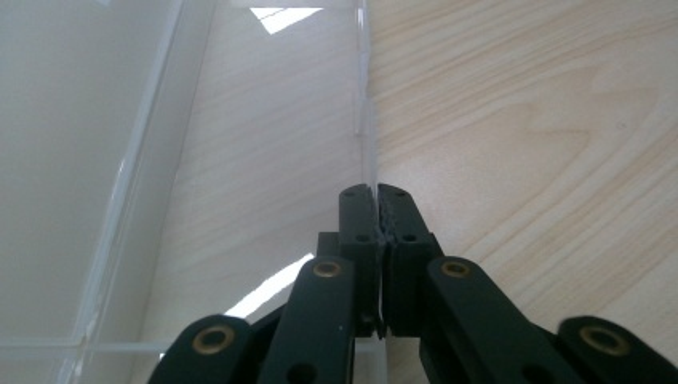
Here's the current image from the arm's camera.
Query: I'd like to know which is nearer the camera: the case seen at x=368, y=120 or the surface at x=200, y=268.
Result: surface at x=200, y=268
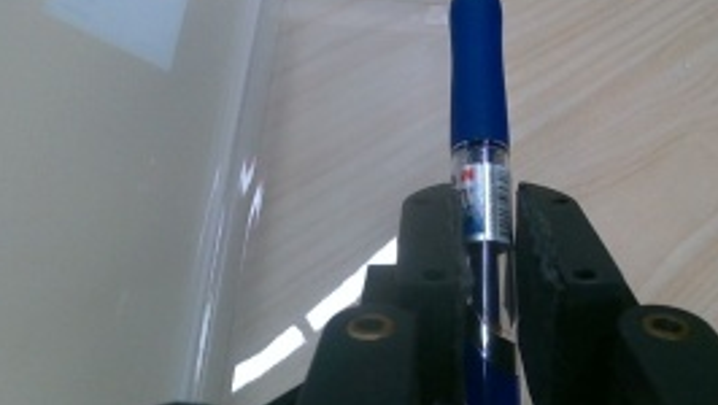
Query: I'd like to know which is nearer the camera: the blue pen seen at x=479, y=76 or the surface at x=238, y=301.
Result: blue pen seen at x=479, y=76
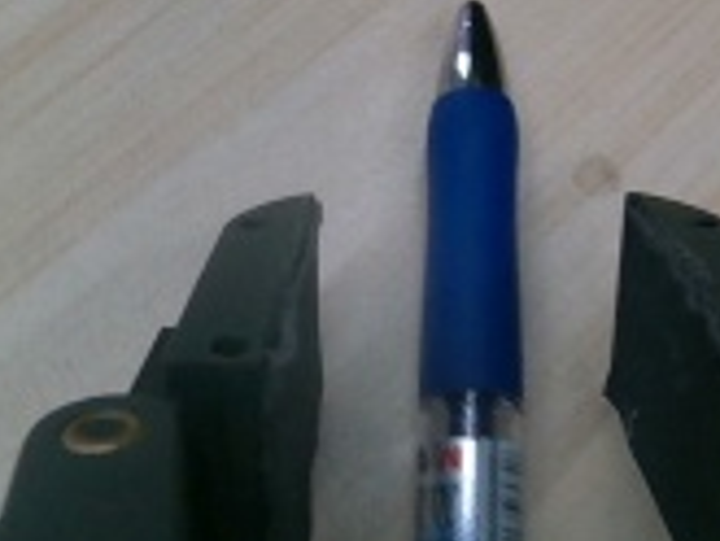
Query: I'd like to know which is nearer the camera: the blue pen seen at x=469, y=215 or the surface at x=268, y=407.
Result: surface at x=268, y=407
